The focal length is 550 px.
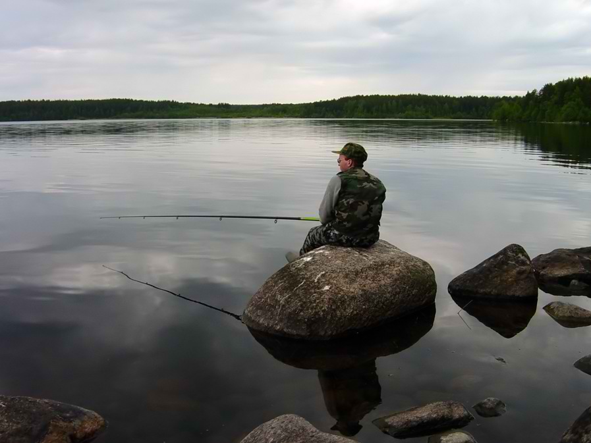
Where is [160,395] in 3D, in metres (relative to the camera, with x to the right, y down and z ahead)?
(-1.54, 1.99, 6.24)

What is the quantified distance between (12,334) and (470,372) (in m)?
6.29

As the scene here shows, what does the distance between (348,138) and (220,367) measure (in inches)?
2267

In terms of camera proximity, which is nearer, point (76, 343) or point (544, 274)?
point (76, 343)

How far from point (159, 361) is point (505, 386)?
432 cm

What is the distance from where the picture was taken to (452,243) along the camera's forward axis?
45.1ft

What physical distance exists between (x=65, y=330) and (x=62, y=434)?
301cm

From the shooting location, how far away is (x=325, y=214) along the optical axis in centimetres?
912

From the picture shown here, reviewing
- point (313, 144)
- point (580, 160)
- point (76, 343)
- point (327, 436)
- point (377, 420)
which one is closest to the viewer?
point (327, 436)

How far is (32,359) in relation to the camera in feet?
23.0

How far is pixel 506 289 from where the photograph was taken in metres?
9.76

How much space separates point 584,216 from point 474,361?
1248 cm

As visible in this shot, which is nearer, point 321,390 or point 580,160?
point 321,390

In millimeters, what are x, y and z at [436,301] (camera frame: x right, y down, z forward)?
(2482, 1403, 9623)

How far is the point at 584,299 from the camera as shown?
390 inches

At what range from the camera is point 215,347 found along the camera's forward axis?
7559 mm

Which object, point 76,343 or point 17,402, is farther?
point 76,343

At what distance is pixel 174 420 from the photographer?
19.0ft

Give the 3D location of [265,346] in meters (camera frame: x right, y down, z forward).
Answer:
(-0.41, 1.75, 7.63)

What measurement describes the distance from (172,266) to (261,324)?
3930 mm

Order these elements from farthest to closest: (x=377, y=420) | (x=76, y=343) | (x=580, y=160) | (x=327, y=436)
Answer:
(x=580, y=160) → (x=76, y=343) → (x=377, y=420) → (x=327, y=436)

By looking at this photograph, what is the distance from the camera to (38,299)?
9300 millimetres

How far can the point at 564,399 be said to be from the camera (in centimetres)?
627
